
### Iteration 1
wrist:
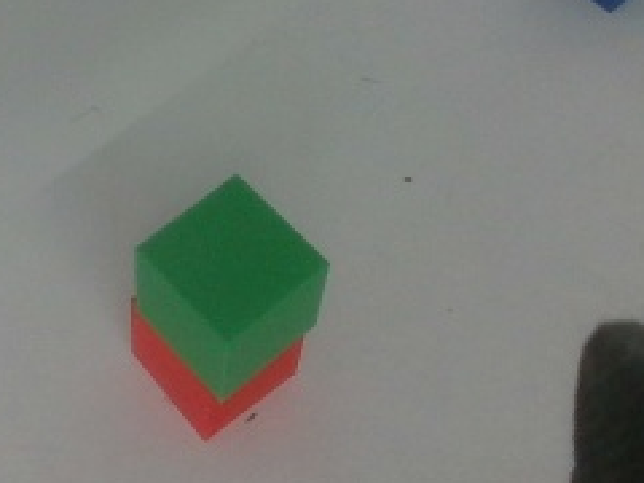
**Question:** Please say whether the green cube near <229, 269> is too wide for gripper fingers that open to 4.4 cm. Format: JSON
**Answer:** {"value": true}


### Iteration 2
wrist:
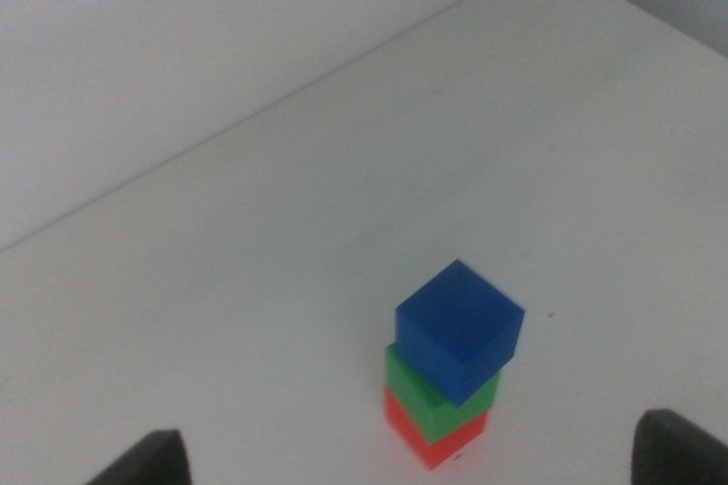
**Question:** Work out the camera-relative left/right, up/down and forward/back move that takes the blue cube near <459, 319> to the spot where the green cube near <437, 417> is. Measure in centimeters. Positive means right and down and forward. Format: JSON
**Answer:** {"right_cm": -1.0, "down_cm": 5.8, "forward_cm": 3.7}

